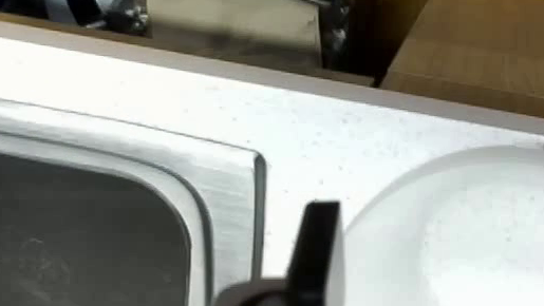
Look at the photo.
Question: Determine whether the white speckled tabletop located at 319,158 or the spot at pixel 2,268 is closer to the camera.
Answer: That would be the white speckled tabletop located at 319,158.

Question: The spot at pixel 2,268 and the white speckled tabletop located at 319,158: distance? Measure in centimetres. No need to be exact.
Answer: I'd say 35 centimetres.

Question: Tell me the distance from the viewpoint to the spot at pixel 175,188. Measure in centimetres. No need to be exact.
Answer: Maybe 50 centimetres.

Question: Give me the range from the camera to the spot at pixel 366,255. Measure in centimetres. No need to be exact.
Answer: That's 45 centimetres.

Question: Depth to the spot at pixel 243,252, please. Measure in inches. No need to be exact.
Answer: About 20 inches.

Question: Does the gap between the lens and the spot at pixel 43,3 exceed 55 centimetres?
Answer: yes

